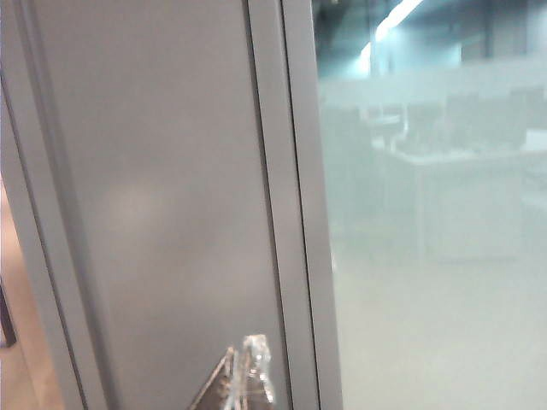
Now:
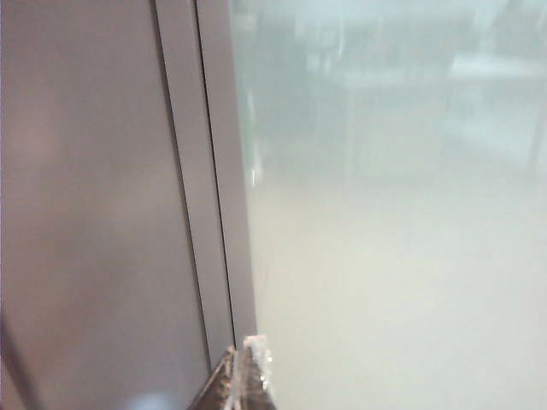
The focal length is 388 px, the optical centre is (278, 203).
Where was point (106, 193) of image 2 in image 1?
[216, 305]
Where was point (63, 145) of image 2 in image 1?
[186, 267]
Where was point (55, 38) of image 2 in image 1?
[187, 188]
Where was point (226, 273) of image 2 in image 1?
[315, 380]
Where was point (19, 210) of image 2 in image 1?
[146, 319]
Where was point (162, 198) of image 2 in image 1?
[261, 310]
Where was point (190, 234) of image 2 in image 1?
[283, 342]
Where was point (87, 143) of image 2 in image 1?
[204, 265]
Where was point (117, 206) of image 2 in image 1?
[224, 316]
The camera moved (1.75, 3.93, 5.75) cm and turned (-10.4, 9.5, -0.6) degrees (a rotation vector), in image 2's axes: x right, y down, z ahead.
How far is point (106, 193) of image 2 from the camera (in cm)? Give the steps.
In image 1: (216, 305)
Lens distortion: small
Corrected for the turn = (216, 305) rotated by (10.4, -9.5, 0.6) degrees = (150, 234)
Shift in x = 150 − 106 = 44 px
Pixels from centre = 150 − 278 = -128 px
Depth = (focal length × move right − pixels from centre × move ahead) / shift = (388 × 1.75 − (-128) × 5.75) / 44 = (679 − (-736)) / 44 = 1415 / 44 = 32.2 cm
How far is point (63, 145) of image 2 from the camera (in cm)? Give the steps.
In image 1: (186, 267)
Lens distortion: small
Corrected for the turn = (186, 267) rotated by (10.4, -9.5, 0.6) degrees = (116, 196)
Shift in x = 116 − 63 = 53 px
Pixels from centre = 116 − 278 = -162 px
Depth = (focal length × move right − pixels from centre × move ahead) / shift = (388 × 1.75 − (-162) × 5.75) / 53 = (679 − (-931.5)) / 53 = 1610.5 / 53 = 30.4 cm
